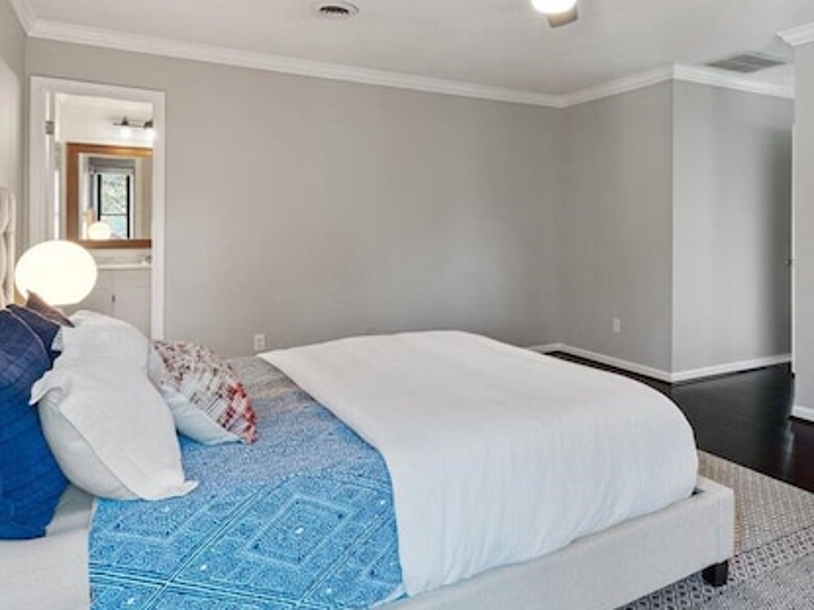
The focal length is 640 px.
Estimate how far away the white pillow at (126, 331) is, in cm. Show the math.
Edges: (73, 313), (168, 381)
Physical size ≈ 31.9 cm
Size in pixels = √((168 − 73)² + (381 − 313)²) = 117 px
Depth = focal length × physical size / size in pixels = 640 × 31.9 / 117 = 174.5 cm
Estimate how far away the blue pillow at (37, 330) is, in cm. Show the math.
Edges: (11, 304), (54, 360)
Physical size ≈ 22.0 cm
Size in pixels = √((54 − 11)² + (360 − 304)²) = 71 px
Depth = focal length × physical size / size in pixels = 640 × 22.0 / 71 = 198.3 cm
